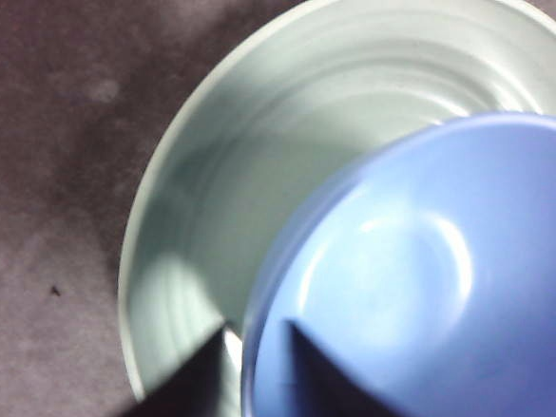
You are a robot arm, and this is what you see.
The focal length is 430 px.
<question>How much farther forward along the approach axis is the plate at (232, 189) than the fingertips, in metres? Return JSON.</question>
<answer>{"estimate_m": 0.04}</answer>
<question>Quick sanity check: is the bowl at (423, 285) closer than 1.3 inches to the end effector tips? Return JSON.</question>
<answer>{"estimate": false}</answer>
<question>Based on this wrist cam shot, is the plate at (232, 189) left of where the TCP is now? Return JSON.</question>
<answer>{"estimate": true}</answer>
